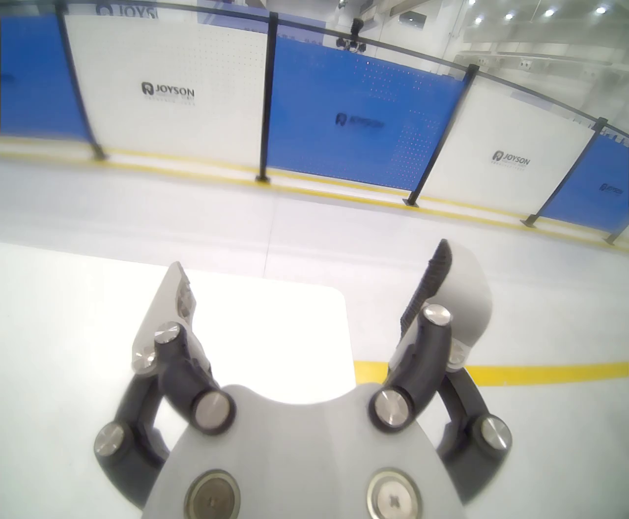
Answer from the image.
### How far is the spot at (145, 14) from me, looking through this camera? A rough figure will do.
1.4m.

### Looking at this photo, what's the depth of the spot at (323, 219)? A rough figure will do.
1.8m.

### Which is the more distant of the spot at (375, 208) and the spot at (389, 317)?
The spot at (375, 208).

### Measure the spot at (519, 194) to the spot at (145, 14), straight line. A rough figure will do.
3.5m.

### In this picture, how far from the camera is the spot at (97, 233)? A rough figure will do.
1.4m.

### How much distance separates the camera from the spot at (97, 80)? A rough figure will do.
1.7m.

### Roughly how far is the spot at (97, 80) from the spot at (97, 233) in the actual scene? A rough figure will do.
1.3m.

